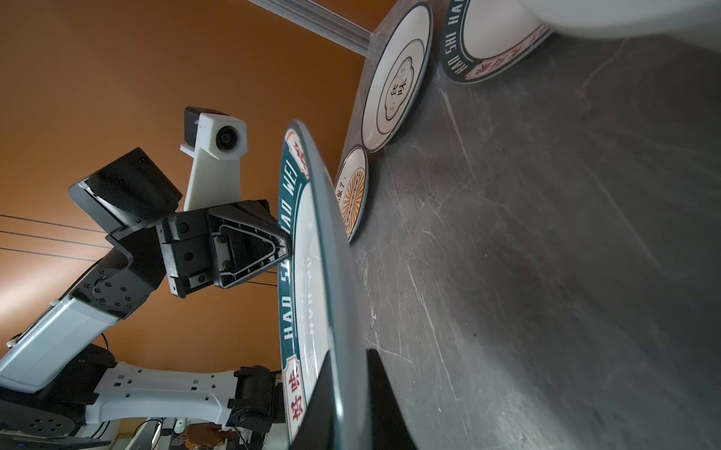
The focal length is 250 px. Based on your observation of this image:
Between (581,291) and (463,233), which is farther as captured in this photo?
(463,233)

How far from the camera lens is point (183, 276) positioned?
0.210 meters

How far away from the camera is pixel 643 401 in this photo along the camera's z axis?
0.106 metres

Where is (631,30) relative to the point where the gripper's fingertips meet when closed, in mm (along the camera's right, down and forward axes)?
(73, -95, -30)

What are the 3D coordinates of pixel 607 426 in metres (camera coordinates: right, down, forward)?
(0.116, 0.088, 0.115)

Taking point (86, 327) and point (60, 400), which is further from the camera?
point (60, 400)

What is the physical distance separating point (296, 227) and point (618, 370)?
7.12 inches

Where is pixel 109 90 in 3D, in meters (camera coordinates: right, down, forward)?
(-0.548, -0.270, 0.572)

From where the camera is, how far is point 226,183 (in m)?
0.230

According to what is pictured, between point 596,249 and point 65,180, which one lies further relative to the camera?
point 65,180

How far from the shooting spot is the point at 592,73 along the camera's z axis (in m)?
0.150

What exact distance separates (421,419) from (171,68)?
78.7 centimetres

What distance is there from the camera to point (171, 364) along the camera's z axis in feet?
2.394

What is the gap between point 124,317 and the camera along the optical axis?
0.935 feet

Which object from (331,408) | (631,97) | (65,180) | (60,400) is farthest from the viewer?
(65,180)

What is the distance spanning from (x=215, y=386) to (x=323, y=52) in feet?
2.462

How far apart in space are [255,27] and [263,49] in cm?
4.8

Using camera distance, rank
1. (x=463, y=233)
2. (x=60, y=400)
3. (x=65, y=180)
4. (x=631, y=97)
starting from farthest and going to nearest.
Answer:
(x=65, y=180) > (x=60, y=400) > (x=463, y=233) > (x=631, y=97)

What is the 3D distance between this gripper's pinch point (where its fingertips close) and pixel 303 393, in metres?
0.132

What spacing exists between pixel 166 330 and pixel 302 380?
725mm

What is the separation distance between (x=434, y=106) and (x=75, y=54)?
763 millimetres

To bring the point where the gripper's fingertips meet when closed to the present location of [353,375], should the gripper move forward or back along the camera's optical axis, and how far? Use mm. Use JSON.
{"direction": "back", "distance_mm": 32}

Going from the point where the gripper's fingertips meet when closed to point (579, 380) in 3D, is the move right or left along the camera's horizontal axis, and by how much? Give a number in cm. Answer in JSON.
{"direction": "right", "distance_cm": 11.6}

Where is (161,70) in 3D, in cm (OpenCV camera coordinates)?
(-44.4, -32.4, 59.1)

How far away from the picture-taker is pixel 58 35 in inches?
20.92

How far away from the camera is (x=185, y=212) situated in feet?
0.652

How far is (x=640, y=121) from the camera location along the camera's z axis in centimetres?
12.5
